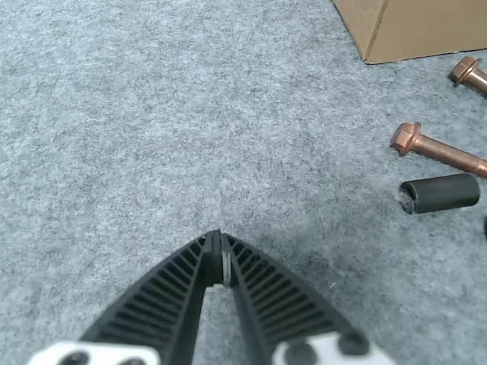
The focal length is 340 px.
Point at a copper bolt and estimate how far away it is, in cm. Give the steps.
Location: (408, 138)
Endpoints: (394, 135), (477, 156)
Size in pixels = √((477 - 394)² + (156 - 135)²) = 86 px
True size ≈ 4.6 cm
Depth = focal length × true size / size in pixels = 340 × 4.6 / 86 = 18.2 cm
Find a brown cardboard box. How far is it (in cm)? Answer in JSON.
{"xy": [389, 30], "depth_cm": 21.6}
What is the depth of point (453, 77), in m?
0.230
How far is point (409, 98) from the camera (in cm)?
22.9
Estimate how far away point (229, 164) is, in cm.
20.6
